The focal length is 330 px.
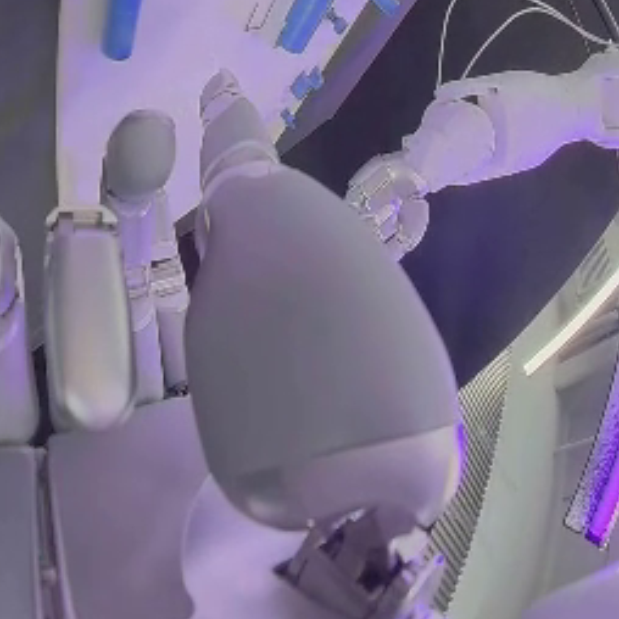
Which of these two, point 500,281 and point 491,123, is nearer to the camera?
point 491,123

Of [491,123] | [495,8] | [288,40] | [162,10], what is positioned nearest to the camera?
[162,10]

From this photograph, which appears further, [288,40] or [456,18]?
[456,18]

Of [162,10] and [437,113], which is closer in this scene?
[162,10]

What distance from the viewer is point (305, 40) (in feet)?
0.671

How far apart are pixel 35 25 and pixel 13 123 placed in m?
0.041

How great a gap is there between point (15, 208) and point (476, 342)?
137.0 cm

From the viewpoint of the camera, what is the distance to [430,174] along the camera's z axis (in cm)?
40.2

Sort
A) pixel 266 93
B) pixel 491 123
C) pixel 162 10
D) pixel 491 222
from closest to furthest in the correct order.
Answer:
pixel 162 10 < pixel 266 93 < pixel 491 123 < pixel 491 222

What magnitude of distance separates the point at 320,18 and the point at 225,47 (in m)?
0.071

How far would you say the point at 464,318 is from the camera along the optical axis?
1205mm

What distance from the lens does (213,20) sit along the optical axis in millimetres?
149

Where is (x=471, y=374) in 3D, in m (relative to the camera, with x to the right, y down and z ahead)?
(0.645, 0.227, 1.285)

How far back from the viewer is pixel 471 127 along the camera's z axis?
1.234ft

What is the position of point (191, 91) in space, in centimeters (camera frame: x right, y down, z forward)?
(-7.6, -11.6, 18.8)

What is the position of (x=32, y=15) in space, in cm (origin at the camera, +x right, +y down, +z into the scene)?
(-9.5, -7.9, 6.5)

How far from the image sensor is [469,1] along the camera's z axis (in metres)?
0.587

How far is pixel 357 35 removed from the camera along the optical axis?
428 mm

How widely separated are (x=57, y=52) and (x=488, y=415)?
2.311 meters

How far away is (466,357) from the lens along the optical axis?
127.3 centimetres

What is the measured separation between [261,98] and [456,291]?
1054mm

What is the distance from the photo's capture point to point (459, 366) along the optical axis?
1.298 m

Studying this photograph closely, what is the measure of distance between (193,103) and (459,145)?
33.4 cm
